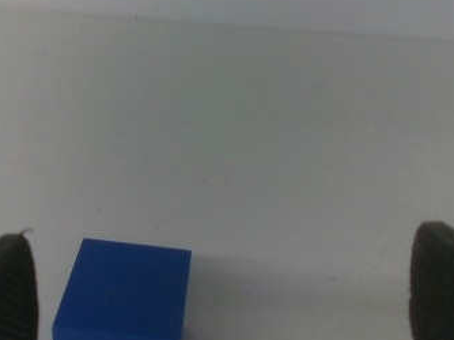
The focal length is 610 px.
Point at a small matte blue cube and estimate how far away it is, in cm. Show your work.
Position in the image: (118, 318)
Edges: (62, 298), (182, 312)
Size in the image = √((182 - 62)² + (312 - 298)²) = 121 px
True size ≈ 5.0 cm
Distance from the camera = focal length × true size / size in the image = 610 × 5.0 / 121 = 25.2 cm
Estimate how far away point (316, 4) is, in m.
0.613
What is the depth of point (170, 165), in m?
0.421
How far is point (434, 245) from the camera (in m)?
0.106
